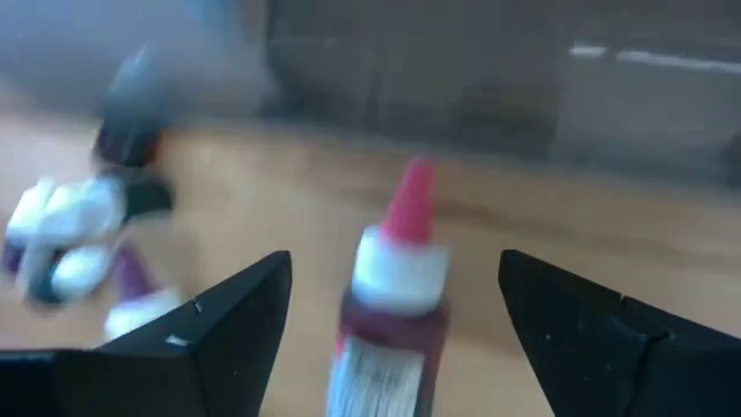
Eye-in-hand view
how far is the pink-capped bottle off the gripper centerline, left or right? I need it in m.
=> left by 0.004
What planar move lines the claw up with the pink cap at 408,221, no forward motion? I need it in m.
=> right by 0.001, then up by 0.013
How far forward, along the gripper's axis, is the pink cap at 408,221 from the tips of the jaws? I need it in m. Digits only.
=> 0.007
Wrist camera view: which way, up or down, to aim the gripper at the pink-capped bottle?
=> down
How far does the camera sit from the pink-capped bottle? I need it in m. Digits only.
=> 0.104
